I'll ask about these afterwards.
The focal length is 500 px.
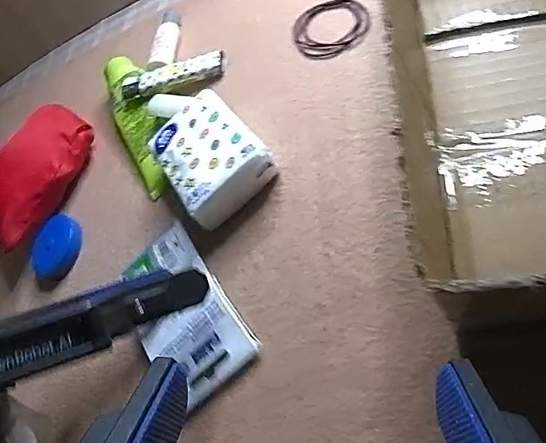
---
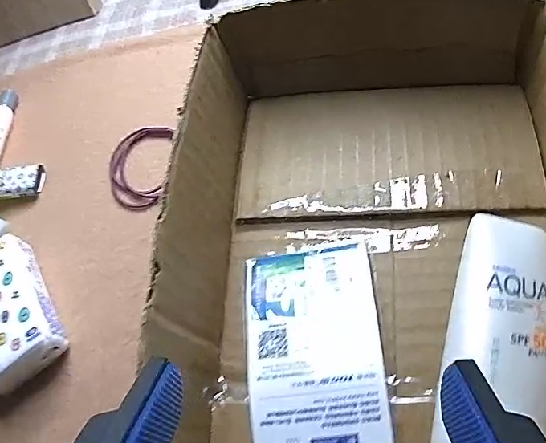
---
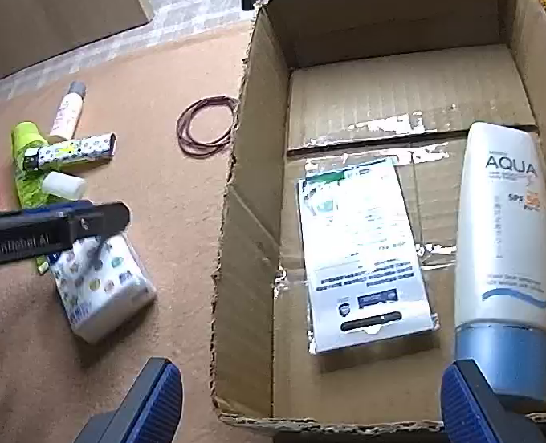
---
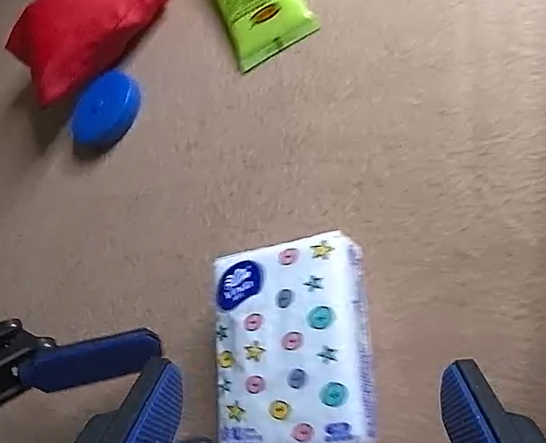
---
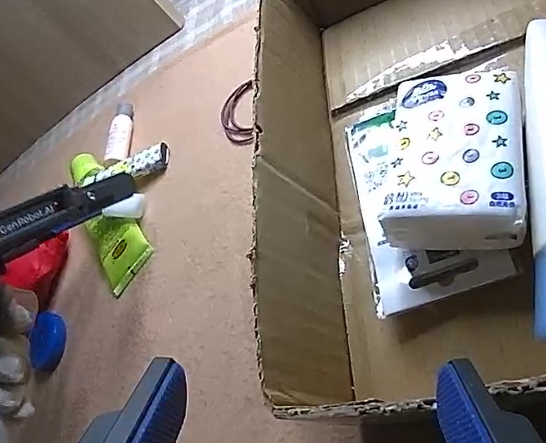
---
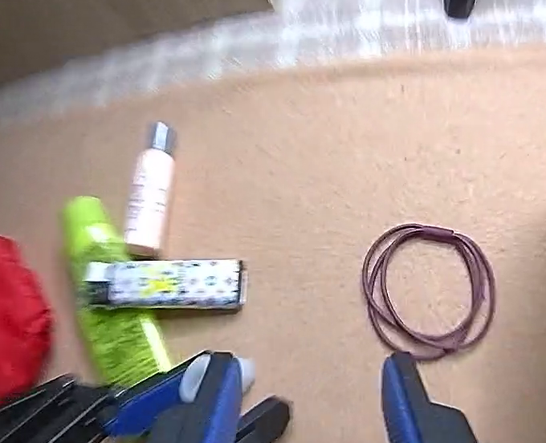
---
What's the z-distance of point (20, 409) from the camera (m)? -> 0.180 m
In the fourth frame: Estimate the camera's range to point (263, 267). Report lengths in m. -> 0.175 m
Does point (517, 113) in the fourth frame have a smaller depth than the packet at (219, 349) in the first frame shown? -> yes
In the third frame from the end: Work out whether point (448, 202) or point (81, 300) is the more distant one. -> point (81, 300)
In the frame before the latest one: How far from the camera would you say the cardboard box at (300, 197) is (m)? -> 0.223 m
